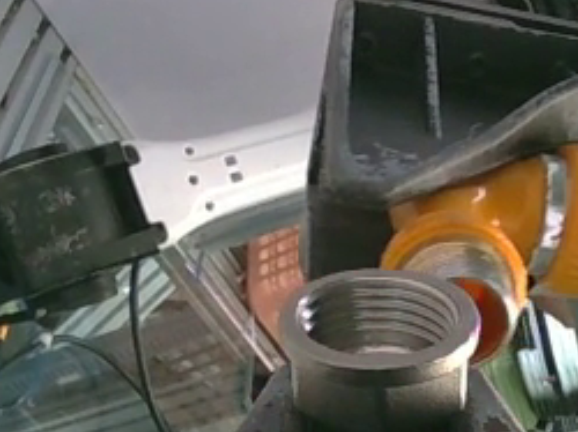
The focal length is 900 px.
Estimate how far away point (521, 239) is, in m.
0.20
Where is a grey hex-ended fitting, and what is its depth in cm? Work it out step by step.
Position in the image: (352, 356)
Edge pixels: (285, 352), (472, 352)
Size in the image = 472 - 285 = 187 px
True size ~ 2.4 cm
Distance from the camera = focal length * true size / size in the image = 900 * 2.4 / 187 = 11.6 cm
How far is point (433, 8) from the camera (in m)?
0.24
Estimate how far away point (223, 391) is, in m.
0.98
